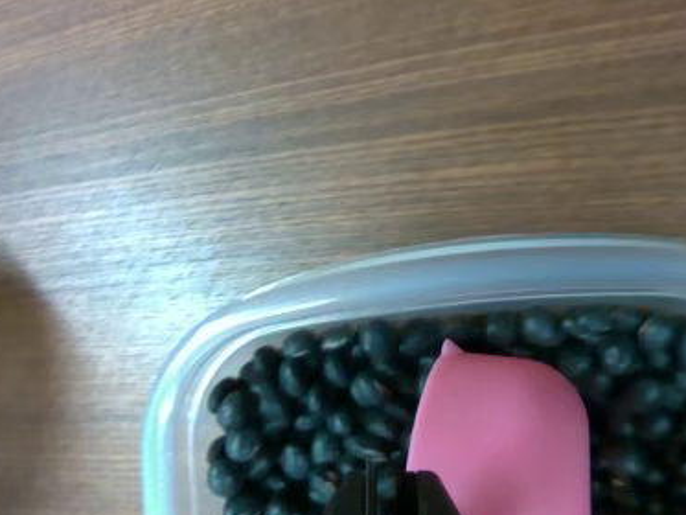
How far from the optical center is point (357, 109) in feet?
0.70

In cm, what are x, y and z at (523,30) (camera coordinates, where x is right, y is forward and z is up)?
(5.9, 19.2, 7.4)

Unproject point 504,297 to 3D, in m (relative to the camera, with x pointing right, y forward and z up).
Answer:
(0.052, 0.187, -0.013)

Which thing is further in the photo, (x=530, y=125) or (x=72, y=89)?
(x=72, y=89)

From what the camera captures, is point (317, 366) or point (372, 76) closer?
point (317, 366)

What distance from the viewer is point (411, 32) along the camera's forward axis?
207 mm

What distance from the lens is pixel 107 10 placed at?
0.26m

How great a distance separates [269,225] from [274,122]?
3.8cm

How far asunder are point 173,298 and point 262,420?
0.08 metres

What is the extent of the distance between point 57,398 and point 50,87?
0.435 ft

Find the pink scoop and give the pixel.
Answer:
[501,449]

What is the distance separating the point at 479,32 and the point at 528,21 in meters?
0.02

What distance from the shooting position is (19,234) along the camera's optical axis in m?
0.27

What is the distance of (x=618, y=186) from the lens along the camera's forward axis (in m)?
0.18

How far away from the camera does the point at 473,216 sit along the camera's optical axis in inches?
7.68

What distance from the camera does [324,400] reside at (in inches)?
6.59

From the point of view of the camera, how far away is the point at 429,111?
0.666ft

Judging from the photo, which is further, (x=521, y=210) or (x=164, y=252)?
(x=164, y=252)
